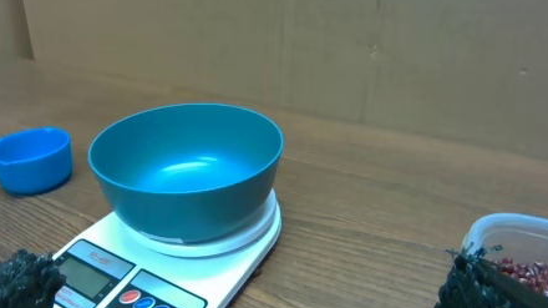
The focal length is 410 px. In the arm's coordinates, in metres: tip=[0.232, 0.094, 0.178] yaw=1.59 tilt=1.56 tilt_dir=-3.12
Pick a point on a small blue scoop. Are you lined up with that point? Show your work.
Small blue scoop: pixel (25, 165)
Where the gripper would land if lowered straight down: below the image
Offset right in the image ~ -0.247 m
Offset up in the image ~ 0.303 m
Image right, in the arm's axes = (cos(yaw), sin(yaw)) = (cos(1.59), sin(1.59)) = (-0.019, 1.000)
Image up, in the arm's axes = (-sin(yaw), cos(yaw)) = (-1.000, -0.019)
Move = offset right * image right + offset up * image up = -0.247 * (-0.019, 1.000) + 0.303 * (-1.000, -0.019) = (-0.298, -0.253) m
Target = tip + move = (0.232, 0.094) + (-0.298, -0.253) = (-0.066, -0.159) m
Distance to move = sqrt((-0.298)**2 + (-0.253)**2) = 0.391 m
Lined up (within 0.02 m)? 0.391 >= 0.02, so no
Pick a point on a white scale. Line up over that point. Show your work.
White scale: pixel (145, 297)
Where the gripper would land if lowered straight down: below the image
Offset right in the image ~ -0.081 m
Offset up in the image ~ 0.149 m
Image right, in the arm's axes = (cos(yaw), sin(yaw)) = (cos(1.59), sin(1.59)) = (-0.019, 1.000)
Image up, in the arm's axes = (-sin(yaw), cos(yaw)) = (-1.000, -0.019)
Move = offset right * image right + offset up * image up = -0.081 * (-0.019, 1.000) + 0.149 * (-1.000, -0.019) = (-0.147, -0.084) m
Target = tip + move = (0.232, 0.094) + (-0.147, -0.084) = (0.085, 0.010) m
Distance to move = sqrt((-0.147)**2 + (-0.084)**2) = 0.169 m
Lined up to begin with (within 0.02 m)? 0.169 >= 0.02, so no
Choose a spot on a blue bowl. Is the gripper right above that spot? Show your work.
Blue bowl: pixel (183, 160)
Where the gripper would land if lowered straight down: below the image
Offset right in the image ~ -0.075 m
Offset up in the image ~ 0.305 m
Image right, in the arm's axes = (cos(yaw), sin(yaw)) = (cos(1.59), sin(1.59)) = (-0.019, 1.000)
Image up, in the arm's axes = (-sin(yaw), cos(yaw)) = (-1.000, -0.019)
Move = offset right * image right + offset up * image up = -0.075 * (-0.019, 1.000) + 0.305 * (-1.000, -0.019) = (-0.304, -0.081) m
Target = tip + move = (0.232, 0.094) + (-0.304, -0.081) = (-0.072, 0.013) m
Distance to move = sqrt((-0.304)**2 + (-0.081)**2) = 0.315 m
Lined up (within 0.02 m)? 0.315 >= 0.02, so no
